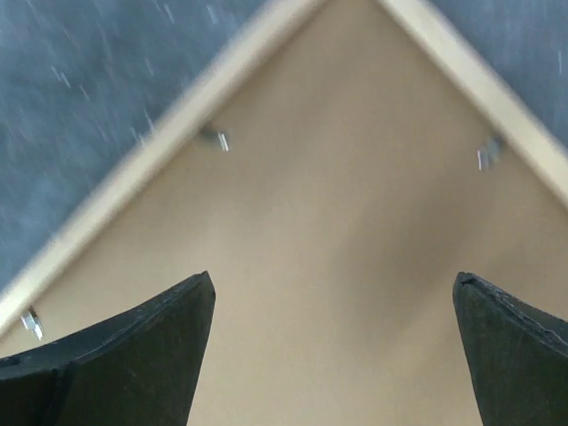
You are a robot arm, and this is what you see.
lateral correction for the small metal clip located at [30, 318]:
left 19.4 centimeters
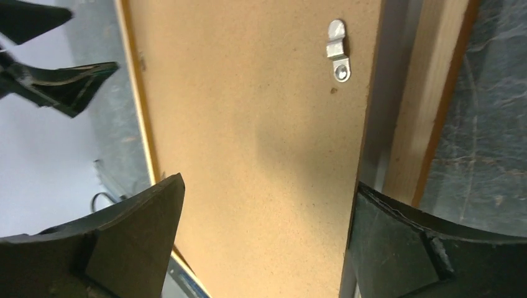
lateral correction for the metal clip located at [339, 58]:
right 3.5 centimeters
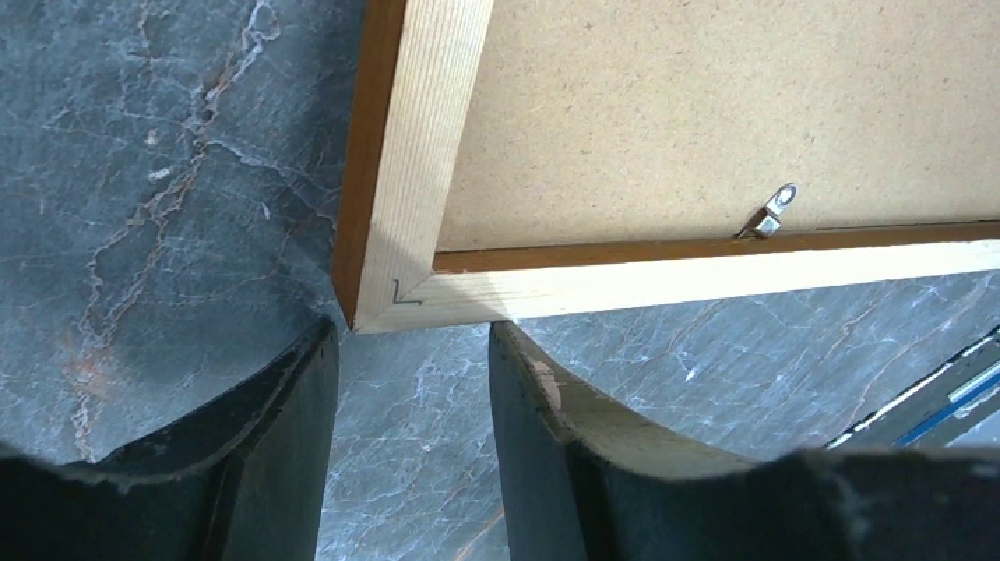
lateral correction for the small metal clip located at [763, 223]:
right 9.7 centimeters
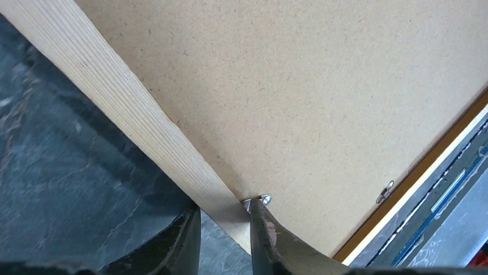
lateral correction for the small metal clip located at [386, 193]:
right 13.5 centimeters
